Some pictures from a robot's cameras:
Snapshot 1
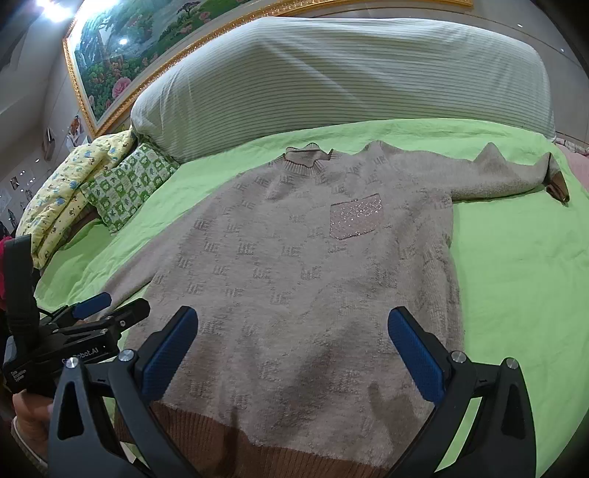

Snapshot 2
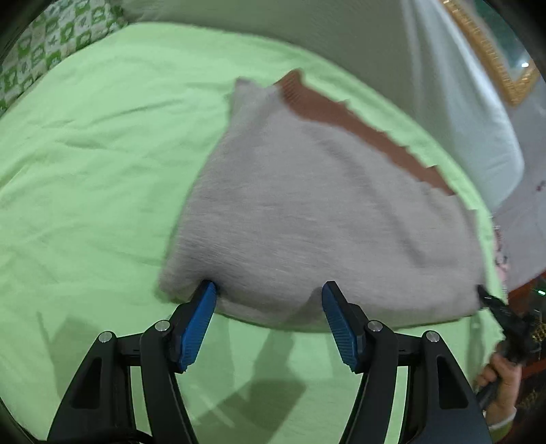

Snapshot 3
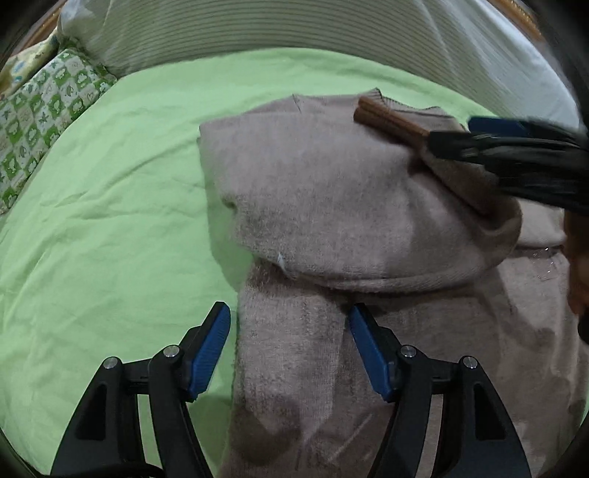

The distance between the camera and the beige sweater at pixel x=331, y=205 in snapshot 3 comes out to 4.4 inches.
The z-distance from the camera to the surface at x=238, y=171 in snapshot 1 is 20.4 inches.
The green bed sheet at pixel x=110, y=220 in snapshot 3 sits 5.4 inches from the camera.
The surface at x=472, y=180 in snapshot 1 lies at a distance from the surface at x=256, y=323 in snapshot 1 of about 13.8 inches.
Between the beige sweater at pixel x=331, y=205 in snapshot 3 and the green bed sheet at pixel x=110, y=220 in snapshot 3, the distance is 6.5 inches.
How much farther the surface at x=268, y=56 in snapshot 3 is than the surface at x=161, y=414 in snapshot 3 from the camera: 8.2 inches.
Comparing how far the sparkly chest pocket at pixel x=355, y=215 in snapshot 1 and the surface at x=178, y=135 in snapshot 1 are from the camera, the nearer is the sparkly chest pocket at pixel x=355, y=215 in snapshot 1.
